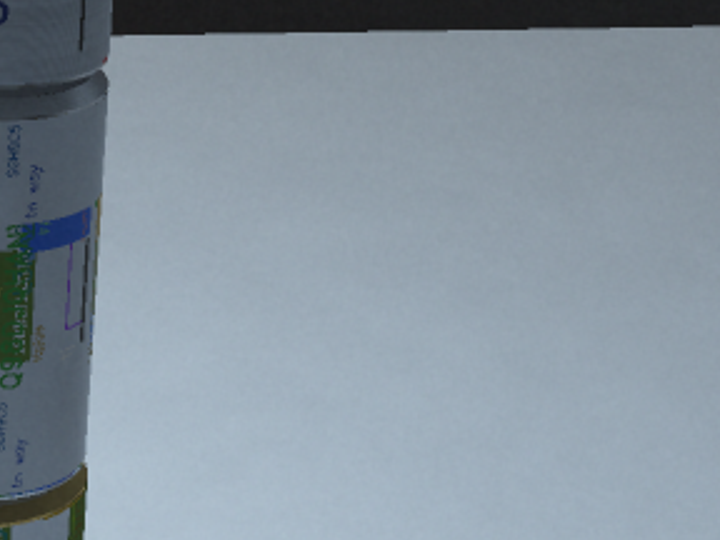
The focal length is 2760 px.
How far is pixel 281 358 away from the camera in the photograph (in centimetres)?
115.4

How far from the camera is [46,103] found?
730 mm

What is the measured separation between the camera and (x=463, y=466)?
1.077 m

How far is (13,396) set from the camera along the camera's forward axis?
75.7 cm

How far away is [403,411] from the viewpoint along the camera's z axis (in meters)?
1.118

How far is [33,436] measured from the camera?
766 millimetres
